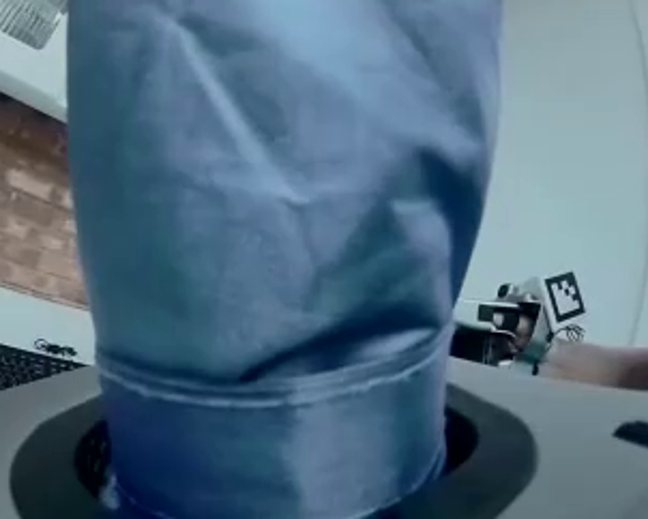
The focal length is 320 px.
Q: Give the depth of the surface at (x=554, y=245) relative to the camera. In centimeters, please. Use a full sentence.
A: Seen from the camera, the surface at (x=554, y=245) lies at a depth of 86 cm.
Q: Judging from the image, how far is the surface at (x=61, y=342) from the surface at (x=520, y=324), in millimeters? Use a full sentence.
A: A straight line from the surface at (x=61, y=342) to the surface at (x=520, y=324) would be 865 mm long.
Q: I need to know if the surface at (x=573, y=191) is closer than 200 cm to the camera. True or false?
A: true
